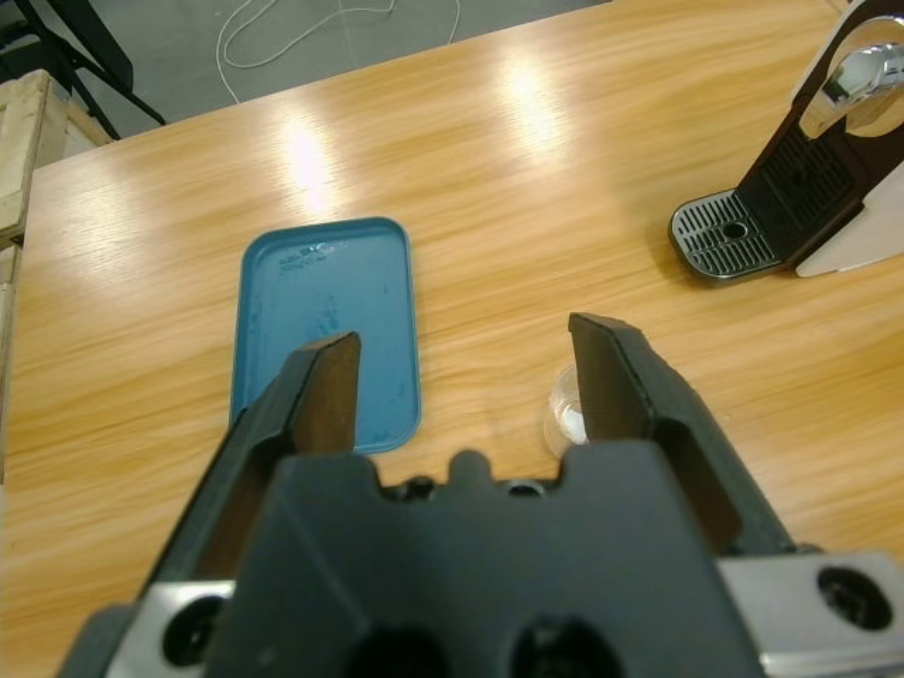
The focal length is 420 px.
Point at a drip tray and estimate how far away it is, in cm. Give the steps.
Pixel: (716, 236)
Edge pixels: (695, 199), (741, 276)
Apparent span = √((741 - 695)² + (276 - 199)²) = 90 px
Physical span ≈ 8.2 cm
Depth = focal length · physical span / apparent span = 420 · 8.2 / 90 = 38.3 cm
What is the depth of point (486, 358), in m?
0.380
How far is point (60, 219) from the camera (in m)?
0.479
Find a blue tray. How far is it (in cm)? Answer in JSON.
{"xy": [328, 278], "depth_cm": 41.9}
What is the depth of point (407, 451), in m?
0.359
